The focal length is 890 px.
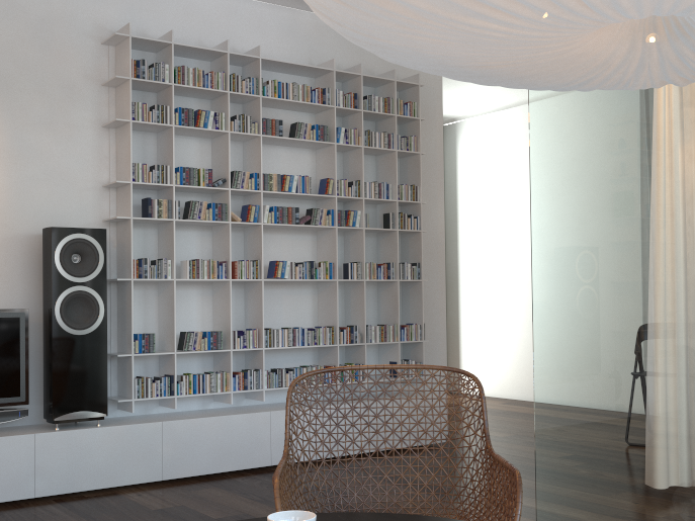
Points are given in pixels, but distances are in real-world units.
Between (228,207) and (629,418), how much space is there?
2703 mm

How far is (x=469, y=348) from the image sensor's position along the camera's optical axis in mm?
8865

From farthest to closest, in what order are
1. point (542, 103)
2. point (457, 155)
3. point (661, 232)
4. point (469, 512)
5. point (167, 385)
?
point (457, 155)
point (167, 385)
point (542, 103)
point (661, 232)
point (469, 512)

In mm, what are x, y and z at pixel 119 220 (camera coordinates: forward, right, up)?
(4857, -1218, 216)

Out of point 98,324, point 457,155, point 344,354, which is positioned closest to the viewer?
point 98,324

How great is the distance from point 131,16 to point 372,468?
287 centimetres

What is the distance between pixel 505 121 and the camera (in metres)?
8.50

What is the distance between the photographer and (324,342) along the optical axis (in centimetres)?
544

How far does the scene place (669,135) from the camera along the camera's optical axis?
3110mm

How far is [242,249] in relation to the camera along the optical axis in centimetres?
540

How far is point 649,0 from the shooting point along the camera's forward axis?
1.52 metres

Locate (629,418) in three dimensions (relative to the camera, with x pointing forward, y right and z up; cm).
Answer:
(323, 103, -58)

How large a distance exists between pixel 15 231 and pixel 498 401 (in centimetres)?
493

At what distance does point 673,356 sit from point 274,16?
3505 mm

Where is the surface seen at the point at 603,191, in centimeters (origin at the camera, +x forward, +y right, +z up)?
(335, 97, 26)

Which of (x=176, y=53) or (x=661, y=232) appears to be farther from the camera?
(x=176, y=53)

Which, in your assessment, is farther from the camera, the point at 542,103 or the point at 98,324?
the point at 98,324

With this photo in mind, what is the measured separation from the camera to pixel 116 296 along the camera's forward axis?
4951 mm

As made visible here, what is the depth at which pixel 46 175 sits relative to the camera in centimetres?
478

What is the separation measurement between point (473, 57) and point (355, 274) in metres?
3.75

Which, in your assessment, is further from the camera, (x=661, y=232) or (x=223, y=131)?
(x=223, y=131)

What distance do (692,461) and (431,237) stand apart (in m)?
3.38

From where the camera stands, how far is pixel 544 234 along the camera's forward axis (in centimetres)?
360
